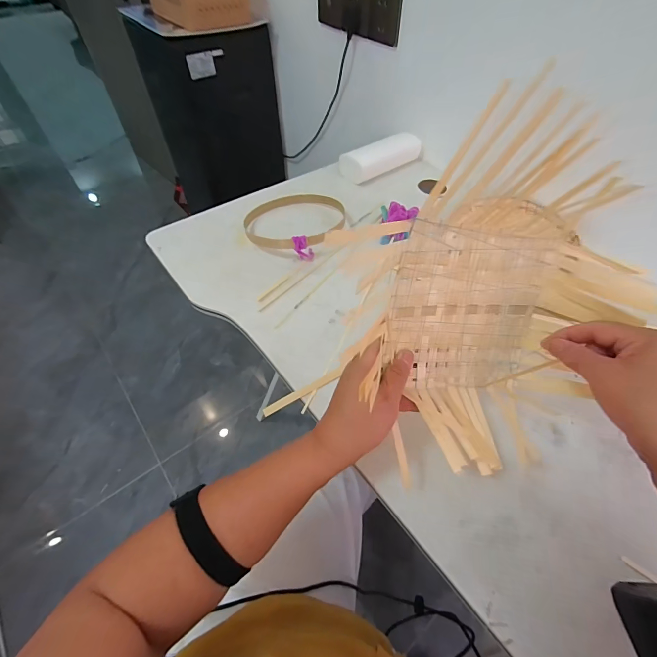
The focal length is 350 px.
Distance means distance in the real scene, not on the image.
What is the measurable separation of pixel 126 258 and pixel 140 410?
2.413ft

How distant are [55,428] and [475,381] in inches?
52.51

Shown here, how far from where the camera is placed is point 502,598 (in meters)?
0.301

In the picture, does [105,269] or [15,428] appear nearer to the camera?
[15,428]

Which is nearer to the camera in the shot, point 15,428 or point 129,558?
point 129,558

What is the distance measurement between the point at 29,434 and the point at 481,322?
1.395m

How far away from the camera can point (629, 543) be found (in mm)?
316

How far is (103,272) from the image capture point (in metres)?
1.897

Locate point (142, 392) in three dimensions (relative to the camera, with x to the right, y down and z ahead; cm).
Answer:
(-65.5, 22.7, 126.0)

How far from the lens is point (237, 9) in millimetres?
888

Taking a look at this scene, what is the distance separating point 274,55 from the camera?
1.029m

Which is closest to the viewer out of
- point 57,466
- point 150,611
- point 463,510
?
point 150,611

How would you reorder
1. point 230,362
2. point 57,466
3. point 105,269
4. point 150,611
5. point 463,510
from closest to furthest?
point 150,611, point 463,510, point 57,466, point 230,362, point 105,269

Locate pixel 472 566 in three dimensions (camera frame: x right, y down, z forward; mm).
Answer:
(135, 222, 317)

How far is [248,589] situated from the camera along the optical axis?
0.469 m

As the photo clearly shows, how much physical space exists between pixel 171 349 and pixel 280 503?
1244 mm

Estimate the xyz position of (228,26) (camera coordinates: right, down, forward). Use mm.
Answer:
(-249, -762, 905)

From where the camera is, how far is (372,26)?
730 mm

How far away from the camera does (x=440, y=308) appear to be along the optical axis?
32.7 centimetres

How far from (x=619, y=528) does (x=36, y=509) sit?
1344mm

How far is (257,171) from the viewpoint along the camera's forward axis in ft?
3.905

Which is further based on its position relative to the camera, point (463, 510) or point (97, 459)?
point (97, 459)

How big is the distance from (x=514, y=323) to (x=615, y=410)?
0.430ft
